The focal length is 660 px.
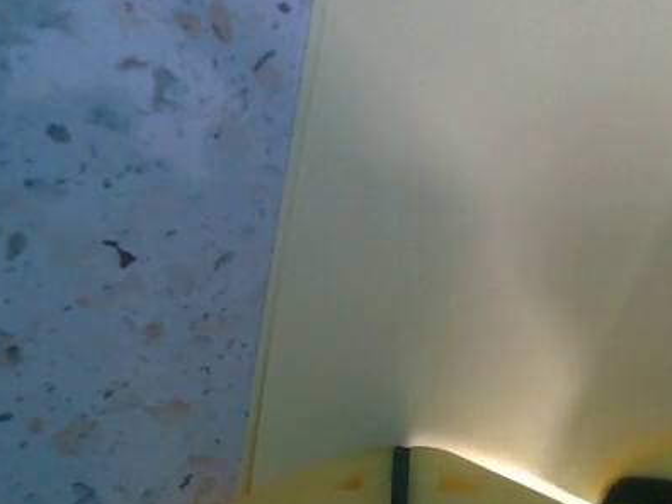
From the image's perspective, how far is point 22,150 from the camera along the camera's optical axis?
0.175ft

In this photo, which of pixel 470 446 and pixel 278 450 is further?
pixel 470 446

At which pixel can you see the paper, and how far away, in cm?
[579,138], 8.5 cm

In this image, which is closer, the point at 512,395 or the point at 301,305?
the point at 301,305

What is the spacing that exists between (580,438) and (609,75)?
0.222 ft

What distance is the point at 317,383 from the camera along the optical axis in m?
0.080

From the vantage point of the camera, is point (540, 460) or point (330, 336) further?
point (540, 460)

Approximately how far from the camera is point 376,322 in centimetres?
8.1

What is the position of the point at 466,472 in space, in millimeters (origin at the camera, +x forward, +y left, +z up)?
(81, -16, -27)

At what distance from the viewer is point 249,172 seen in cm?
6.4

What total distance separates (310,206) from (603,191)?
0.156 ft

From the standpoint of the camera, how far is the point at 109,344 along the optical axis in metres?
0.064

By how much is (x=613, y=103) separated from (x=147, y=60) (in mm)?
61

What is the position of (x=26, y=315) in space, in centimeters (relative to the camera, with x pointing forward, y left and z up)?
(5.9, 2.6, -0.5)

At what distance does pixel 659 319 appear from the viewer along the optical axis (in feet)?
0.385

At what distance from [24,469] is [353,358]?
36mm

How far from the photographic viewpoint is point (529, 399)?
0.104m

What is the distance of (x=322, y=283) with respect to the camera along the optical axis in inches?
2.93
